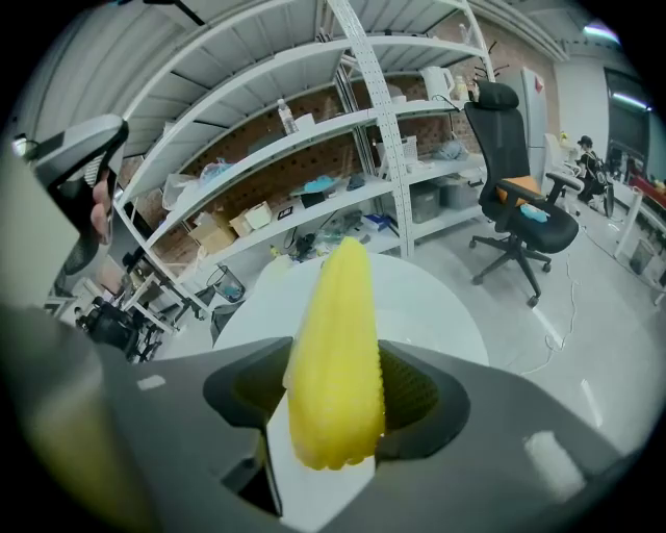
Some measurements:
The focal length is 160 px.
In the real scene, point (x=477, y=207) and the round white bench at (x=447, y=313) are separated by 56.4 in, point to point.
The round white bench at (x=447, y=313) sits 7.6 in from the camera.
The distance of point (x=318, y=154) from point (x=326, y=163) is about 4.1 in.
